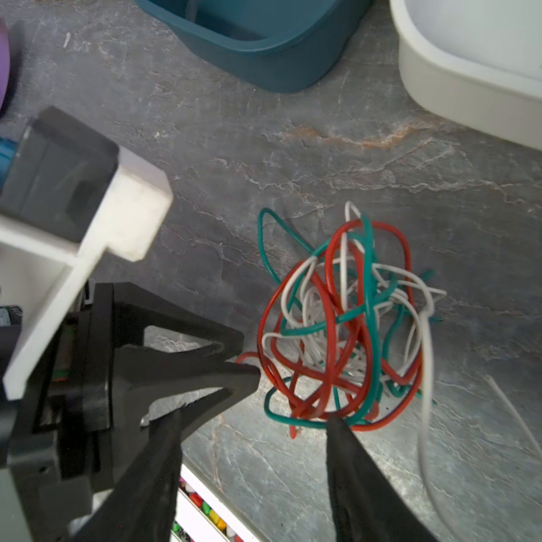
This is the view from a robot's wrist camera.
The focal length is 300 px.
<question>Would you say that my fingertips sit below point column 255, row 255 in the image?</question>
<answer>Yes</answer>
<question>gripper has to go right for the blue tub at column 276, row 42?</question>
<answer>Yes</answer>
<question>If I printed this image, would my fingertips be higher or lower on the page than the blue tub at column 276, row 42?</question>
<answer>Lower</answer>
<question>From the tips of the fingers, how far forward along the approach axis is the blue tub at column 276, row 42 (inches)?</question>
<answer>5.2</answer>
